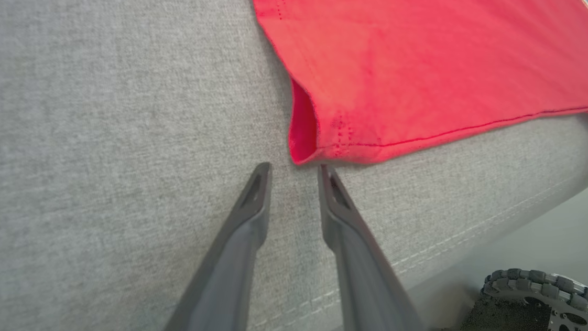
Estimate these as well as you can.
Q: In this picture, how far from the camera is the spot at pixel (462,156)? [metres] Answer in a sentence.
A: The distance from the camera to the spot at pixel (462,156) is 0.149 metres.
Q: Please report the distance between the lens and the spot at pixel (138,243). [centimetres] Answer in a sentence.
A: Along the camera's viewing axis, the spot at pixel (138,243) is 8.4 centimetres out.
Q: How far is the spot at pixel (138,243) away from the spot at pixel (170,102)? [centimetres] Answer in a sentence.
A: Measured in 3D, the distance from the spot at pixel (138,243) to the spot at pixel (170,102) is 5.3 centimetres.
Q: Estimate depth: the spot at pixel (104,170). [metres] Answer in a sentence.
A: Seen from the camera, the spot at pixel (104,170) lies at a depth of 0.084 metres.
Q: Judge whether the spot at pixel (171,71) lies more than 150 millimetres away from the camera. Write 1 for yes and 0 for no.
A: 0
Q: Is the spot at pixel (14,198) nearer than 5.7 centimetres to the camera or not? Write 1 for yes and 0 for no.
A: 0
